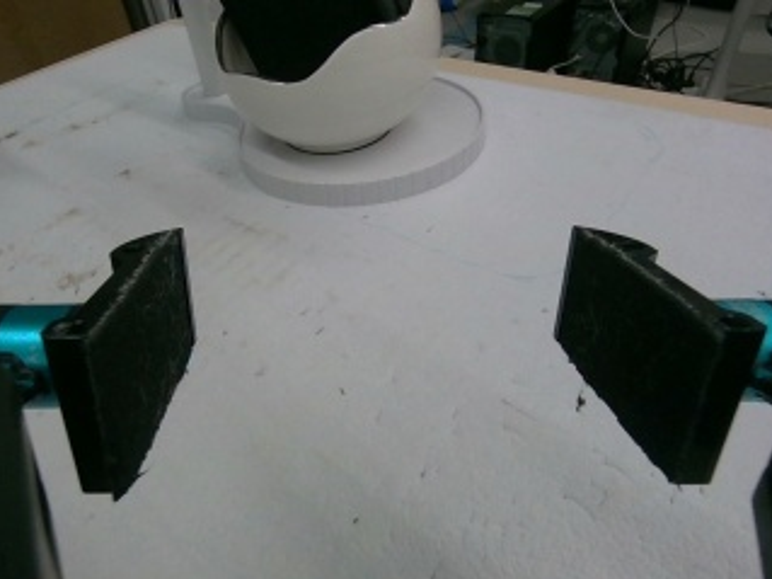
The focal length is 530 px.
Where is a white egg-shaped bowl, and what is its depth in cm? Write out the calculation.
Position in the image: (332, 112)
Opposite edges: (225, 89), (435, 71)
Span in the image = √((435 - 225)² + (89 - 71)²) = 211 px
Physical span ≈ 12.2 cm
Distance from the camera = focal length · physical span / span in the image = 530 · 12.2 / 211 = 30.6 cm
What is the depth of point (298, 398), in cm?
21.0
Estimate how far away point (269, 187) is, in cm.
32.4
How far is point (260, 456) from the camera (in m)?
0.193
